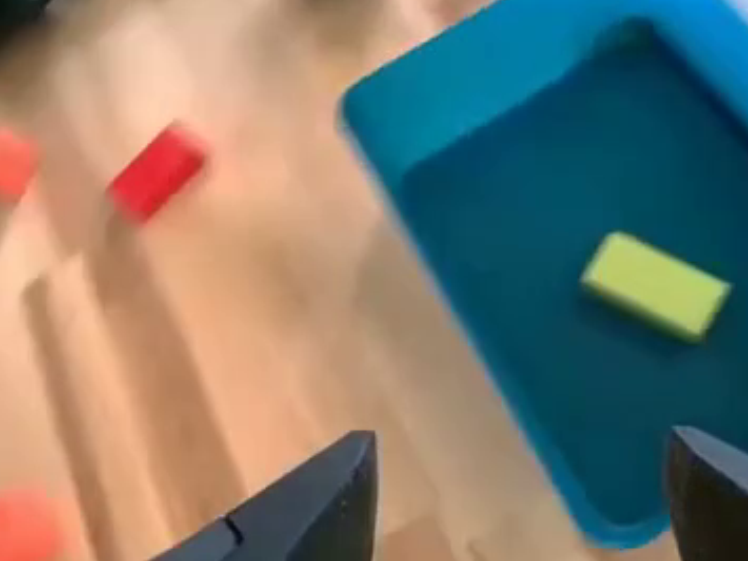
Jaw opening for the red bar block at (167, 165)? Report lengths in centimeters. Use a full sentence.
Side to side, the width of the red bar block at (167, 165) is about 3.1 centimeters.
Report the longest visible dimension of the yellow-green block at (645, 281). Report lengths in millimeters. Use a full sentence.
Measured along its longest side, the yellow-green block at (645, 281) is about 62 millimeters.
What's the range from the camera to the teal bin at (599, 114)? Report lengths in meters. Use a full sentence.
The range from the camera to the teal bin at (599, 114) is 0.381 meters.
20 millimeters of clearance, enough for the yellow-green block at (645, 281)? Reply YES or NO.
NO
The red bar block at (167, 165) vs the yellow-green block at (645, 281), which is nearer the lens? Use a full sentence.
Of the red bar block at (167, 165) and the yellow-green block at (645, 281), the camera is closer to the yellow-green block.
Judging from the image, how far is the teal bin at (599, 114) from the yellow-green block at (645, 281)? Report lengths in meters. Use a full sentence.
The real-world distance between the teal bin at (599, 114) and the yellow-green block at (645, 281) is approximately 0.111 meters.
